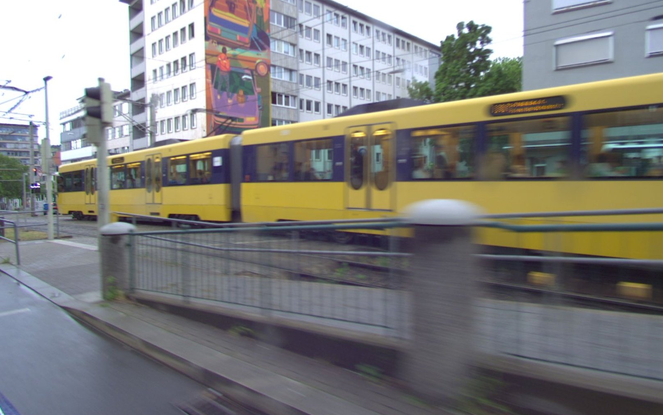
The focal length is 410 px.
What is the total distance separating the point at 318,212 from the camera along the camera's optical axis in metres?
11.3

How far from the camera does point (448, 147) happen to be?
10819mm

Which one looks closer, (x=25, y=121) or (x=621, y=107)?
(x=621, y=107)

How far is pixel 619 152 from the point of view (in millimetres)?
7166

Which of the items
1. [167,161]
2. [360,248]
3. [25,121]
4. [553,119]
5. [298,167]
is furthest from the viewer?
[25,121]

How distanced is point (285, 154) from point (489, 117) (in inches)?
317

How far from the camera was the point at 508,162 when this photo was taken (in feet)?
27.1

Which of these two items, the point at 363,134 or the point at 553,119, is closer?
the point at 553,119

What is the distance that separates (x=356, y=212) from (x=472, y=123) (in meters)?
3.50

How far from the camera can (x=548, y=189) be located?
304 inches

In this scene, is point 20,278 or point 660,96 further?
point 20,278

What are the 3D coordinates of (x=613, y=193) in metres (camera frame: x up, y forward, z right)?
(0.24, 7.11, 4.75)

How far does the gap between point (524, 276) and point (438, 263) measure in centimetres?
189

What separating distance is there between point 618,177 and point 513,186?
1652mm

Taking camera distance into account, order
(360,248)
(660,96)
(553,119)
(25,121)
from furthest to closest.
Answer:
1. (25,121)
2. (360,248)
3. (553,119)
4. (660,96)

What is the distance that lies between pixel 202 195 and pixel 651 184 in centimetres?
1281

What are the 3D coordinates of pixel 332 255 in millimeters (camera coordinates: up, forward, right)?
(-1197, 10575, 21)

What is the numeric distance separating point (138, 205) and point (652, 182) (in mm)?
18032

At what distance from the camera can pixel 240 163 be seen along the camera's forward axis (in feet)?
45.5

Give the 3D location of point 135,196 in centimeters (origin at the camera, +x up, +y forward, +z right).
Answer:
(49, 1840, -896)

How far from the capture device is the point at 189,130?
1543 inches

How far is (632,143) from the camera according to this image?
23.4 ft

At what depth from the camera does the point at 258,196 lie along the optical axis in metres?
12.9
